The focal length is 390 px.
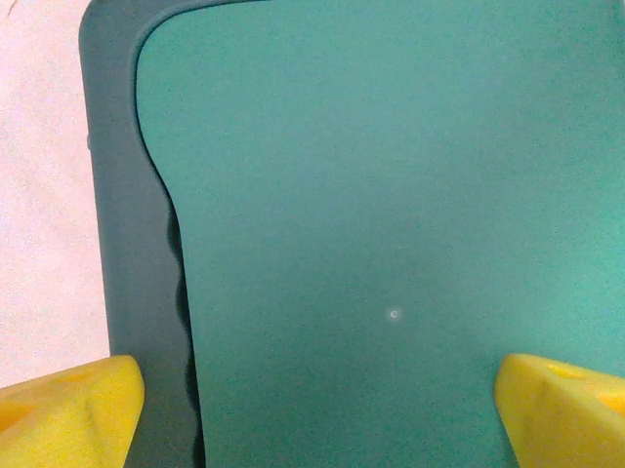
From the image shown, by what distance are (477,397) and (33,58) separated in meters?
0.335

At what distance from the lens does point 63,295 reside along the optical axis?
0.825 ft

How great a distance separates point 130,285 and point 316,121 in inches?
2.46

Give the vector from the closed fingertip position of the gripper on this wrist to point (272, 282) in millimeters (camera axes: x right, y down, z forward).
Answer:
(-11, -23, 1)

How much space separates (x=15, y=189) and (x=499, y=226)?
300 millimetres

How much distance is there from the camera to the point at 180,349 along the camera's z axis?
9.3 centimetres

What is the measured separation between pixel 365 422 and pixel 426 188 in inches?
2.30

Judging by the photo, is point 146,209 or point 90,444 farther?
point 146,209

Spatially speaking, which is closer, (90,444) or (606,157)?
(90,444)

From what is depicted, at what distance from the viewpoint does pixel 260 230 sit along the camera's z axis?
95 mm

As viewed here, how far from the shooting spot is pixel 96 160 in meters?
0.099

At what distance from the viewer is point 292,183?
96mm

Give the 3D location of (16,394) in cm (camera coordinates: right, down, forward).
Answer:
(-5.7, 3.1, 7.2)

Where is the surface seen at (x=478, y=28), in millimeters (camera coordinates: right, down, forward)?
(43, -53, 99)

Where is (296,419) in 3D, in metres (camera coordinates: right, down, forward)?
(-0.004, 0.044, 0.091)

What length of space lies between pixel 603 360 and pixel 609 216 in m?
0.035

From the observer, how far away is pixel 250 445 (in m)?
0.091

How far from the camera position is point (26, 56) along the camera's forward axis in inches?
10.50

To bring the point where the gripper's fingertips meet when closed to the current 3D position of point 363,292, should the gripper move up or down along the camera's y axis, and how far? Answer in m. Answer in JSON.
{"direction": "up", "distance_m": 0.020}

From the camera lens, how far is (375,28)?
0.326 feet

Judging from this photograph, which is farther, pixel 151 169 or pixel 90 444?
pixel 151 169

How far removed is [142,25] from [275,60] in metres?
0.036

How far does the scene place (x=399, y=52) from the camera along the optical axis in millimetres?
99

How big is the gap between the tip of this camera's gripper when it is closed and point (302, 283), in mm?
23

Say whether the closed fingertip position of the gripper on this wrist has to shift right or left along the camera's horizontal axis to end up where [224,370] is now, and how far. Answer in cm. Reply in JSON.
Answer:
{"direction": "left", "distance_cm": 2.3}
